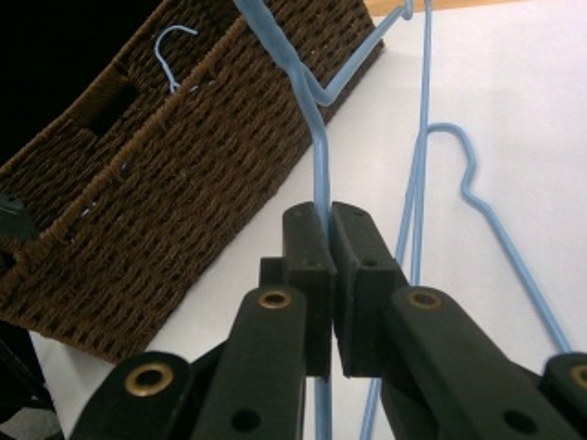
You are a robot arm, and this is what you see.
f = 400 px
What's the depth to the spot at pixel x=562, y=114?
24.8 centimetres

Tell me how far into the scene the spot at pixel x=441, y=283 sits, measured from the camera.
22.7 centimetres

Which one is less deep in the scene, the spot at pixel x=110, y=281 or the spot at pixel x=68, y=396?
the spot at pixel x=110, y=281

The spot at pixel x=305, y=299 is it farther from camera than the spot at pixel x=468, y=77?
nope

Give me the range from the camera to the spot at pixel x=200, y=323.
30.7 centimetres

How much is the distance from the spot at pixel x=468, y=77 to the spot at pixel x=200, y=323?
28.0 centimetres

